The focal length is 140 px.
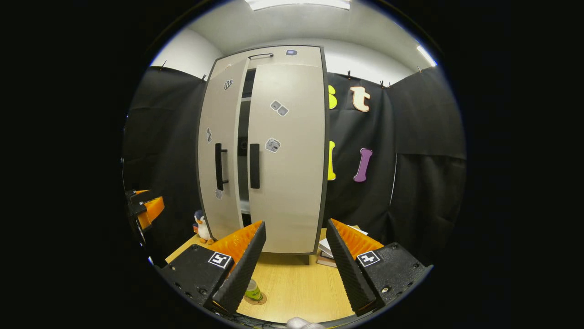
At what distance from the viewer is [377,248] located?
0.252 ft

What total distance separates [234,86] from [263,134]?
228 millimetres

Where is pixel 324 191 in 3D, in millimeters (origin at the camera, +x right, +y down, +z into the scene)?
(103, 59, 438)

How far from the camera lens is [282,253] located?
0.48 metres

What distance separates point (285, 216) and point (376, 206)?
3.197 ft

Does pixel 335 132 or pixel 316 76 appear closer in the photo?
pixel 316 76

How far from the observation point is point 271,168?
1.329 feet

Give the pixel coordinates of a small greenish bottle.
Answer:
[252, 288]

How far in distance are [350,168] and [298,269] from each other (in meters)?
0.86

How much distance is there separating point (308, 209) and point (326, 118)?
33.8cm

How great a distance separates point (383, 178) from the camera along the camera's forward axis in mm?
978

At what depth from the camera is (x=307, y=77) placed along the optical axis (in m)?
0.35

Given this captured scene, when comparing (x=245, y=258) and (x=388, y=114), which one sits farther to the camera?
(x=388, y=114)

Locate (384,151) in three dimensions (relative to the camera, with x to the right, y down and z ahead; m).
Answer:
(0.778, -0.229, 0.943)

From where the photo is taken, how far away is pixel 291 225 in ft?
1.47

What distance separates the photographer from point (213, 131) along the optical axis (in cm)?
37.3

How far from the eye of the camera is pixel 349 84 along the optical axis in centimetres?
85.6

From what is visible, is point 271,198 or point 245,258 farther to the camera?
point 271,198
